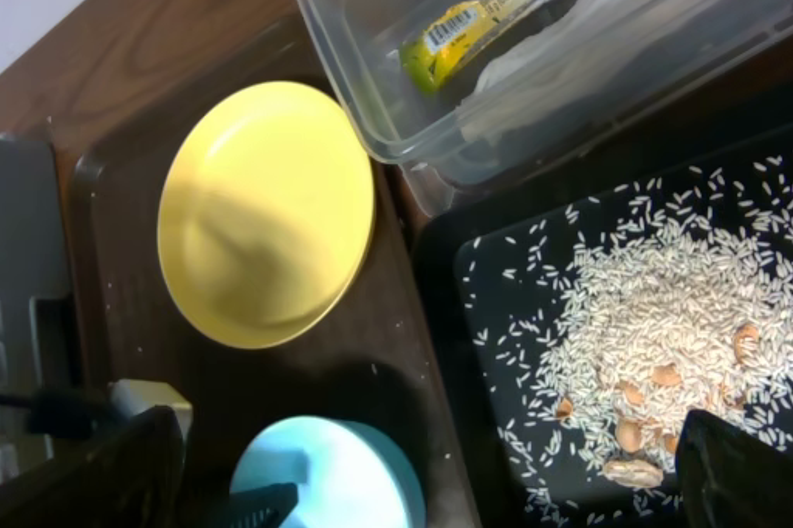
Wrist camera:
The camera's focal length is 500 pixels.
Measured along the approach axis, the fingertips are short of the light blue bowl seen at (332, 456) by 144 mm.
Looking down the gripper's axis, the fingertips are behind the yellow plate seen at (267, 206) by 269 mm.
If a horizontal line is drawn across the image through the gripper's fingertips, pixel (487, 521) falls below it.
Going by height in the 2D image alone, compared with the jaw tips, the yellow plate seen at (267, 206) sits higher.
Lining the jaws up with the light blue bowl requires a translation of 53 mm left and 145 mm down.
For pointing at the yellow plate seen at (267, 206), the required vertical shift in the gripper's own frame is down.
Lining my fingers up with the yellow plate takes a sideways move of 112 mm left.
